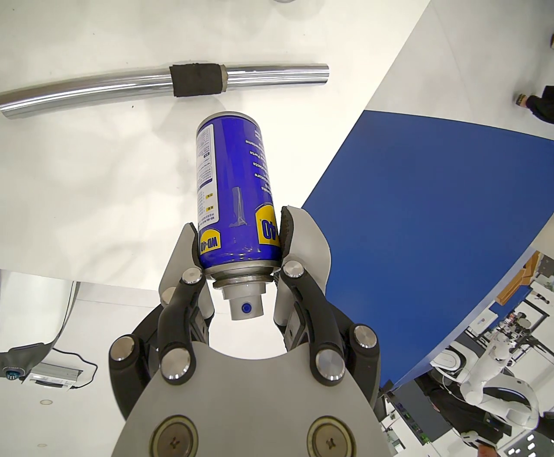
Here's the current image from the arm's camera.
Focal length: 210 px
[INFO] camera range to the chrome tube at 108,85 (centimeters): 13
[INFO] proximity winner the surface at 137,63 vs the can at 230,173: can at 230,173
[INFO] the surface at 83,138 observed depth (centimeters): 14
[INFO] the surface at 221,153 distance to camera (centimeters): 12
